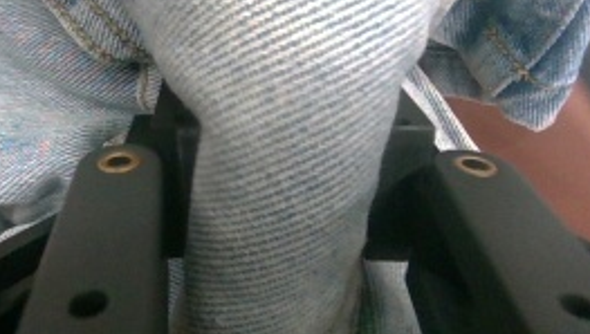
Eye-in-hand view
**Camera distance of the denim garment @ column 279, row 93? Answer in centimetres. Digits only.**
6.5

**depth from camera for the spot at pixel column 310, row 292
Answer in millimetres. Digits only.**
81

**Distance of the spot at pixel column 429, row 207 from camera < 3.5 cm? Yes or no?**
No.

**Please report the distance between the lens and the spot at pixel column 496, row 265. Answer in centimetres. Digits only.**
6.5

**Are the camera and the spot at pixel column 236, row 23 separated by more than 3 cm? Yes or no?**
Yes.

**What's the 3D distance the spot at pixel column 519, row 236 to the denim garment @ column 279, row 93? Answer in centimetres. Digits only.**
3.8

